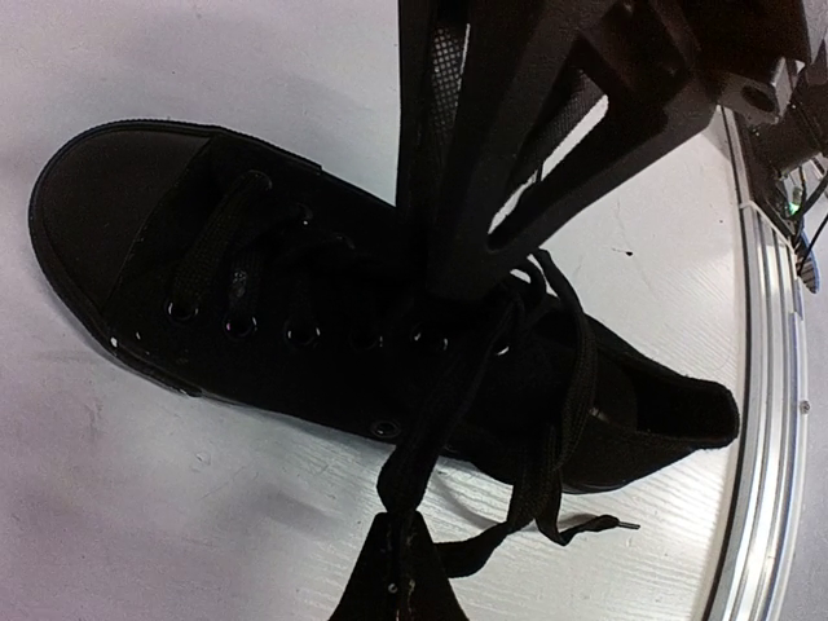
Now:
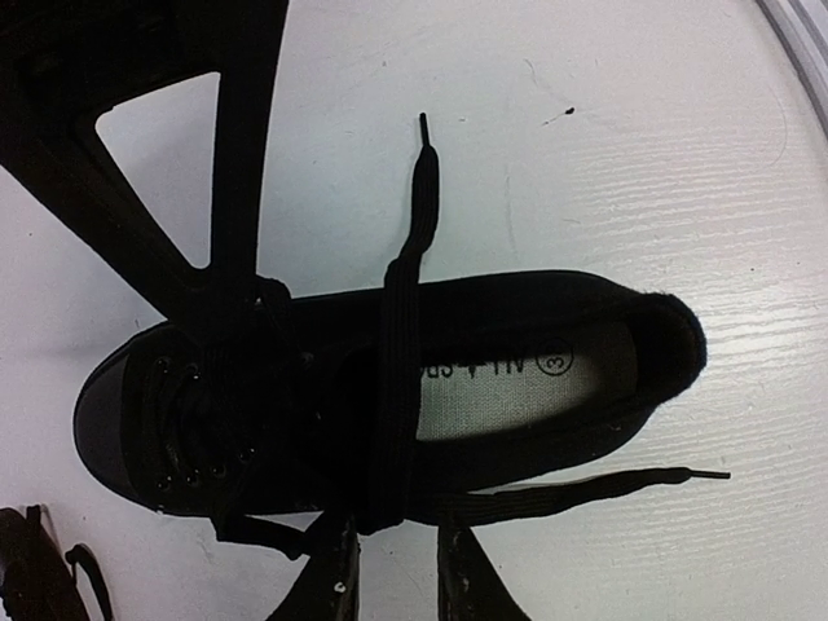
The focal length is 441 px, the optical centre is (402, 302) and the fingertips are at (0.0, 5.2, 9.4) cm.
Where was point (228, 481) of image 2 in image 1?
[293, 356]
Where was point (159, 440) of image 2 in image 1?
[227, 255]
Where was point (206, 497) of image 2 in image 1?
[225, 361]
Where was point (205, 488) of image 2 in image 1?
[245, 349]
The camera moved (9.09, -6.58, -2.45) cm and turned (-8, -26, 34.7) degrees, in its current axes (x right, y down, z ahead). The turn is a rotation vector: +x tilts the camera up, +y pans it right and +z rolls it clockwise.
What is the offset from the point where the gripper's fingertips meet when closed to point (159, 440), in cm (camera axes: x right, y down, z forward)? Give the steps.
In image 1: (227, 255)
Lens distortion: too large to triangulate
Estimated depth ≈ 14.3 cm
Right of the camera ≈ -9.1 cm
Down from the camera ≈ 5.2 cm
From the fingertips = (right, down, depth) - fingertips = (-9.1, 5.2, 14.3) - (0.0, 5.2, 9.4) = (-9.1, 0.0, 4.9) cm
Is that point where the fingertips would close? no
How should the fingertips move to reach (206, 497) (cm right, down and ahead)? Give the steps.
In image 1: (225, 361)
Lens distortion: too large to triangulate
Estimated depth ≈ 14.1 cm
Right of the camera ≈ -7.3 cm
Down from the camera ≈ 7.2 cm
From the fingertips = (right, down, depth) - fingertips = (-7.3, 7.2, 14.1) - (0.0, 5.2, 9.4) = (-7.3, 2.0, 4.7) cm
Is that point where the fingertips would close? no
